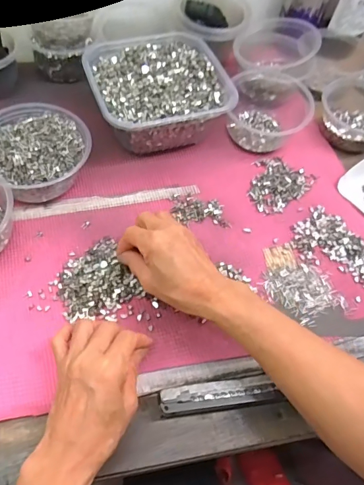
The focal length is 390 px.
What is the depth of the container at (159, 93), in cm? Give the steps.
Edge pixels: (92, 93), (238, 93)
True span: about 20.0 cm
Span in pixels = 238 - 92 = 146 px
Distance from the camera = focal length * true span / span in pixels = 390 * 20.0 / 146 = 53.4 cm
